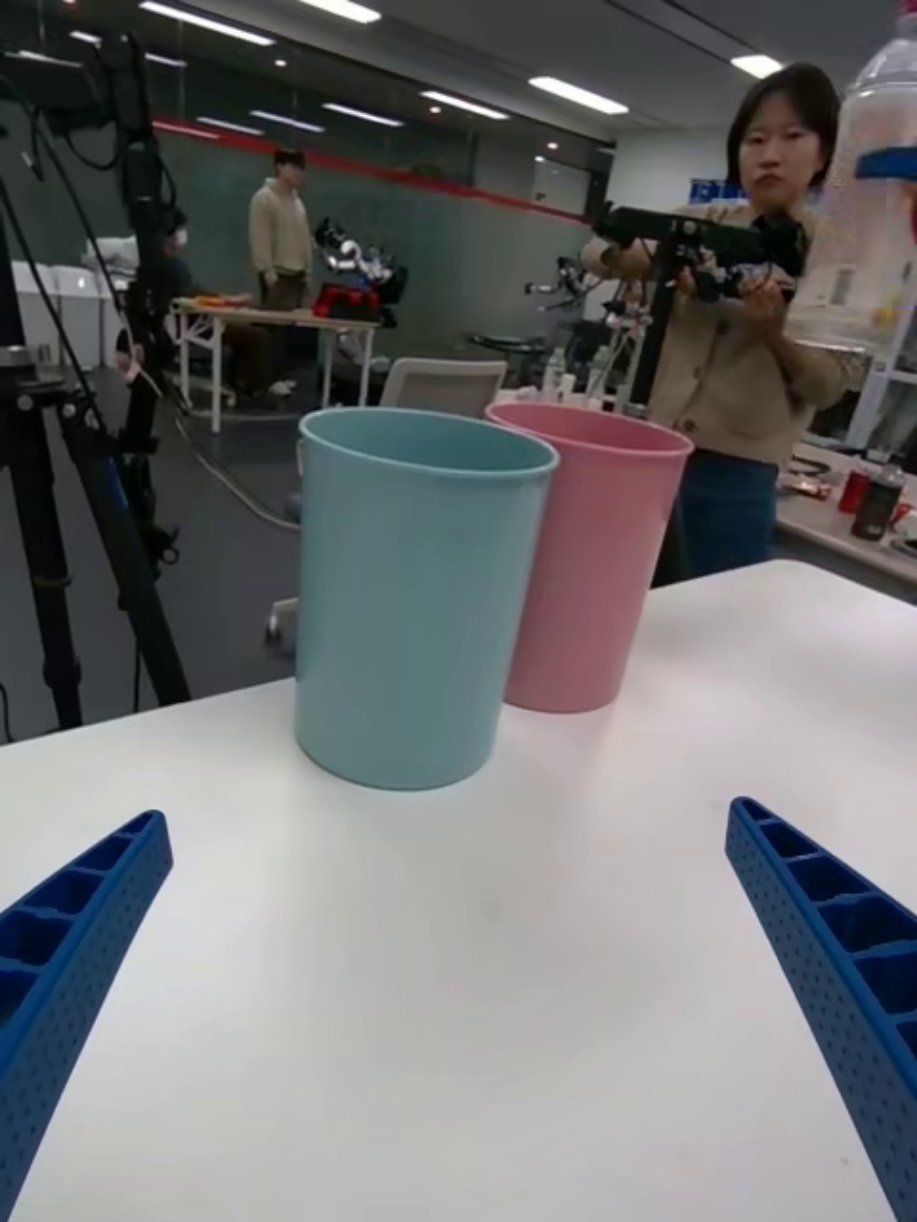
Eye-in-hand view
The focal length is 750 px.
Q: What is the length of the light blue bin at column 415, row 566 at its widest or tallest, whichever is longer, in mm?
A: 251 mm
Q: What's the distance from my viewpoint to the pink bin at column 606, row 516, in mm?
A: 507 mm
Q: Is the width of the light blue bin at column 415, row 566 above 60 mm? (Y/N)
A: Y
